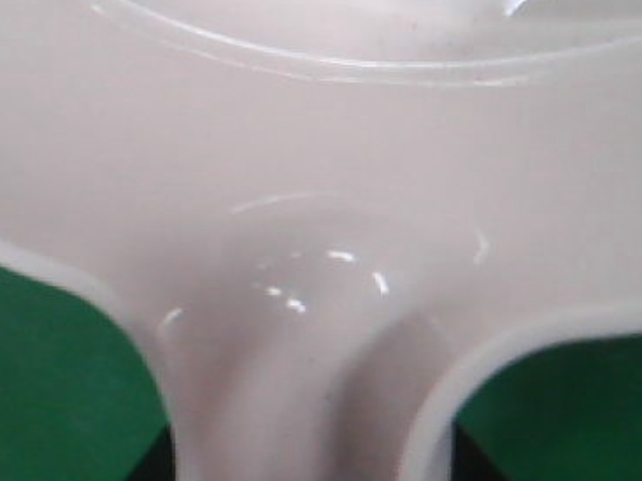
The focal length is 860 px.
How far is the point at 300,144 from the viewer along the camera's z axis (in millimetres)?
136

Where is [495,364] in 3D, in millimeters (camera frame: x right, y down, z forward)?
(23, 17, 117)

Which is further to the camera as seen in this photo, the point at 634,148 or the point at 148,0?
the point at 148,0

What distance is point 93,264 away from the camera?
11.0 cm

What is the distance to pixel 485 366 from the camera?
0.115m

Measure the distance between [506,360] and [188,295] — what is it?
1.71 inches

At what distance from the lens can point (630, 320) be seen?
0.127 meters

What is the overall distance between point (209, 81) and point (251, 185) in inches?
1.13

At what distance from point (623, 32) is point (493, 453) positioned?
8.6 centimetres

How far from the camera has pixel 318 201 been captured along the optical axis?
120 millimetres

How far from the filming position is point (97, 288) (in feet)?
0.357

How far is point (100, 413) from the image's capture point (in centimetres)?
19.3

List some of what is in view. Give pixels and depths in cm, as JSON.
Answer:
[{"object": "pan", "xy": [351, 72], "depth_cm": 14.3}]

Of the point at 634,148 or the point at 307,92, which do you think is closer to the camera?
the point at 634,148

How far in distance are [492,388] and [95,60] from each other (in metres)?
0.092

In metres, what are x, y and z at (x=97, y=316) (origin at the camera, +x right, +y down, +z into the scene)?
(-0.044, 0.015, 0.169)

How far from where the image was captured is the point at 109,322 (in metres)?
0.170

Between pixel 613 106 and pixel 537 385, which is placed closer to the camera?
pixel 613 106
